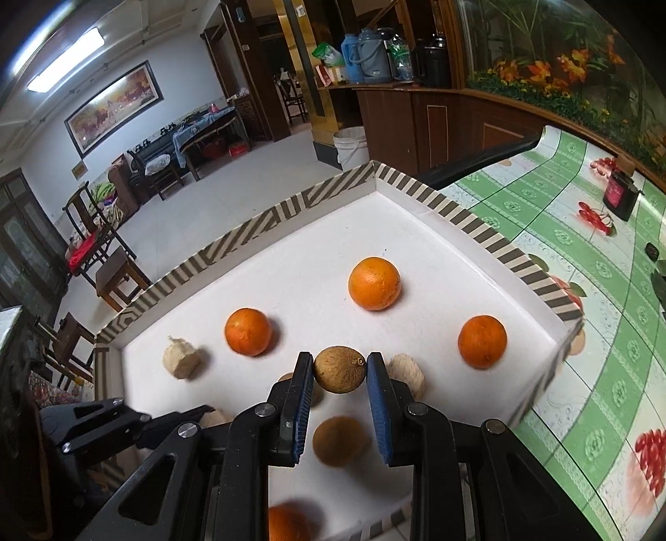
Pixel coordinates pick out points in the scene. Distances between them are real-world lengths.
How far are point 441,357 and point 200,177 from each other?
3.75m

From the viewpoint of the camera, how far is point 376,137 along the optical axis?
1.33 meters

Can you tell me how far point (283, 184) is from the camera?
2.05m

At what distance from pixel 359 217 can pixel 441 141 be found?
1.27 metres

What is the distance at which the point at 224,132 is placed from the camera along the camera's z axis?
293.3cm

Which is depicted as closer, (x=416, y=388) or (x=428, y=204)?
(x=416, y=388)

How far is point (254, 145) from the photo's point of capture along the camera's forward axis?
3177 millimetres

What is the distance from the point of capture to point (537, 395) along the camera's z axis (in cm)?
11.6

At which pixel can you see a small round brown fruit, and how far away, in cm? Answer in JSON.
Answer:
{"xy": [340, 369], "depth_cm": 11.1}

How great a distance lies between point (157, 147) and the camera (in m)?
2.97

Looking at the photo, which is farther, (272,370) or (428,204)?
(428,204)

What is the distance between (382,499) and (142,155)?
16.170 ft

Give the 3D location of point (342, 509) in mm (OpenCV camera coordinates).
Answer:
(4, 115, 103)

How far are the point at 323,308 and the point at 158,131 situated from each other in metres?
4.98

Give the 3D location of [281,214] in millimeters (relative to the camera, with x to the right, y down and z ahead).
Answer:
(-46, -71, 210)

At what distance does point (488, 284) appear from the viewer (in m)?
0.17

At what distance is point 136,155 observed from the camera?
2745mm

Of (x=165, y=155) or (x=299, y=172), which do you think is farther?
(x=165, y=155)
